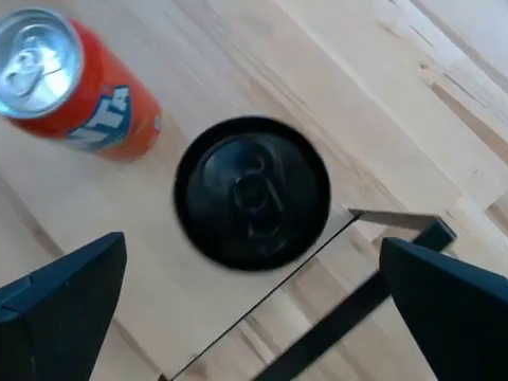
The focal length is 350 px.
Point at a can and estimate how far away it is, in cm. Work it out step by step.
Location: (56, 84)
Edges: (37, 135), (102, 43)
Size in pixels = √((102 − 37)² + (135 − 43)²) = 113 px
Real size ≈ 5.8 cm
Depth = focal length × real size / size in pixels = 350 × 5.8 / 113 = 18.0 cm
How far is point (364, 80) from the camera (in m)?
0.315
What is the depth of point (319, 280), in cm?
31.3
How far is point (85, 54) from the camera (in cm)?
16.7
